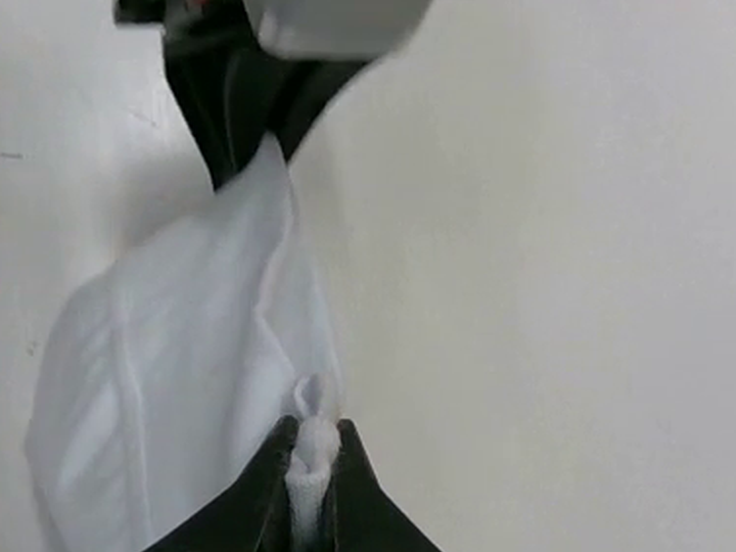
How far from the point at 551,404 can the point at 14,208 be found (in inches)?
14.76

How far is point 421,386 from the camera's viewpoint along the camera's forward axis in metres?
0.514

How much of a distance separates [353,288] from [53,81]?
0.229 meters

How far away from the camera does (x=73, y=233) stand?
18.43 inches

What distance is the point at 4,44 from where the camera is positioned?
0.478m

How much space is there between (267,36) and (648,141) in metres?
0.481

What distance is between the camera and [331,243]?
1.688 ft

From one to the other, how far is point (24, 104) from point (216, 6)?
0.296 m

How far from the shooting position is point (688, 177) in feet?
1.998

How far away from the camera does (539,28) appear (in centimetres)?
59.4

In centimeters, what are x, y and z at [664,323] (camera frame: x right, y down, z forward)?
(22.2, 3.7, 57.9)

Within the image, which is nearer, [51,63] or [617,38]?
[51,63]

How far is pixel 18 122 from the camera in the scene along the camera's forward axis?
0.471m

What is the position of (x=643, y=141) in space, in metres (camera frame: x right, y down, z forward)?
(0.211, -0.102, 0.603)

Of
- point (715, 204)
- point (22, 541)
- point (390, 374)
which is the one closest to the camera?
point (22, 541)

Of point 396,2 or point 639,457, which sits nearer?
point 396,2

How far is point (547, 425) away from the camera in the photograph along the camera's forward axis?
1.757 ft

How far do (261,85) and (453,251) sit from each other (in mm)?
298

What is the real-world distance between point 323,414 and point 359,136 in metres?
0.412

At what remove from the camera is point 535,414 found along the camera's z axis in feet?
1.754

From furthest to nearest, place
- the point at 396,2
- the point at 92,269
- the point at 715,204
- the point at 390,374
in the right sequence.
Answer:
the point at 715,204, the point at 390,374, the point at 92,269, the point at 396,2

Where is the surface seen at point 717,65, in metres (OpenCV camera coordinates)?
(0.281, -0.169, 0.638)
